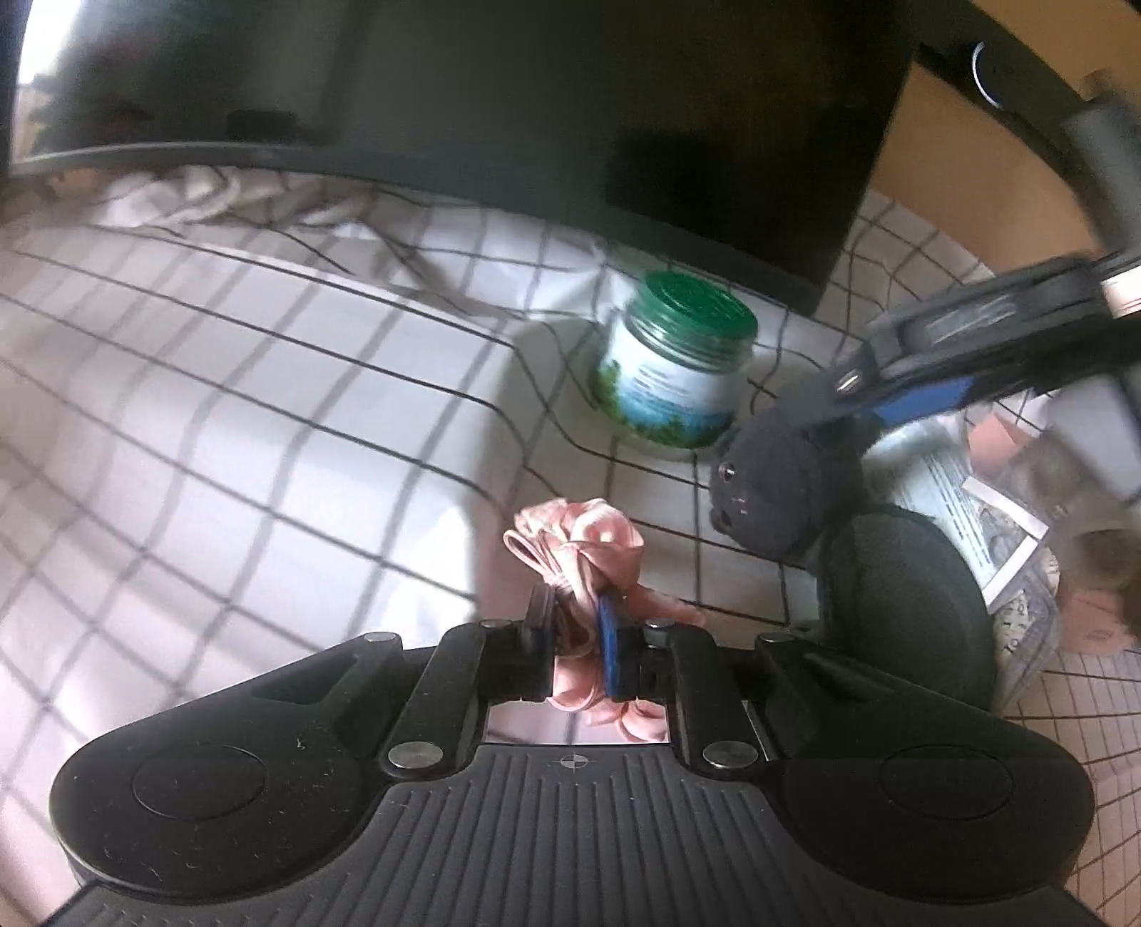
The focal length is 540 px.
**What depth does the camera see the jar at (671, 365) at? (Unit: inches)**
9.7 in

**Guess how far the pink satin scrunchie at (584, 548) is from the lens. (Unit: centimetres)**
12.5 cm

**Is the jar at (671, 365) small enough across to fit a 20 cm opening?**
yes

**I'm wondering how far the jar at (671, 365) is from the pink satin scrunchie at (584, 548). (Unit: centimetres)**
14.7 cm

